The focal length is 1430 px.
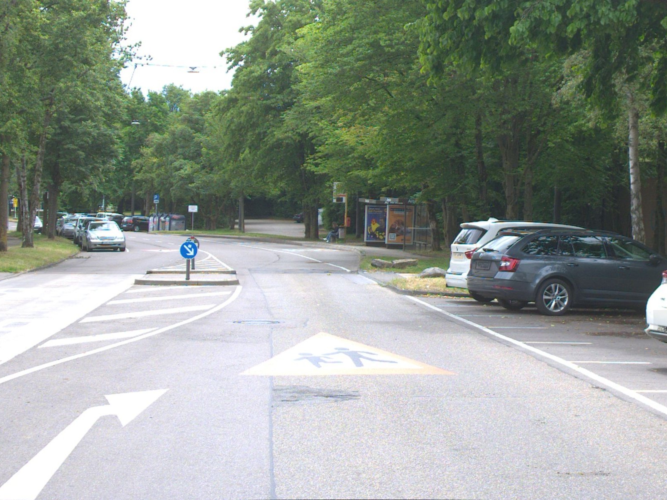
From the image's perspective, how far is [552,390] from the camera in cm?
1303

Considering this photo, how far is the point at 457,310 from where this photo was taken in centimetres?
2456

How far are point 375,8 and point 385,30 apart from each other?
1.39 meters

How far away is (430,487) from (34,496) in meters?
2.24

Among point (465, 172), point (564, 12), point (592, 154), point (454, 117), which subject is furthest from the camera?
point (592, 154)

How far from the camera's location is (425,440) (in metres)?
10.1

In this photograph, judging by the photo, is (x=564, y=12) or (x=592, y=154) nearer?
(x=564, y=12)

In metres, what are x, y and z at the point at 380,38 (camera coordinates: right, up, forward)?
(1.46, 6.53, 44.40)

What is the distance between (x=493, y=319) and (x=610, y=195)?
38748mm

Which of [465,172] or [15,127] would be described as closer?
[15,127]

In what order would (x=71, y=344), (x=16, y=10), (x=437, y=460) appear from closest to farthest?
(x=437, y=460) < (x=71, y=344) < (x=16, y=10)

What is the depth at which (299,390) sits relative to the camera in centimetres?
1294

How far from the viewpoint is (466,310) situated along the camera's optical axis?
24727mm

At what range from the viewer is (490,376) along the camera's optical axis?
14.3 meters

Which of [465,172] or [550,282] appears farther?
[465,172]

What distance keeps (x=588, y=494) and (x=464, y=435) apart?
222cm

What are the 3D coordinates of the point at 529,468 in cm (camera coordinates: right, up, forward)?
(124, -138, 906)

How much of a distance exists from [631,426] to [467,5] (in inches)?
522

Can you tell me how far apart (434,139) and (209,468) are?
4163 cm

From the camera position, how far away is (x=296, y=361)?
611 inches

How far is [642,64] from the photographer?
98.5ft

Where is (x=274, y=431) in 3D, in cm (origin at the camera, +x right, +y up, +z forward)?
(-44, -134, 1062)

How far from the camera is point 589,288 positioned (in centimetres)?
2411
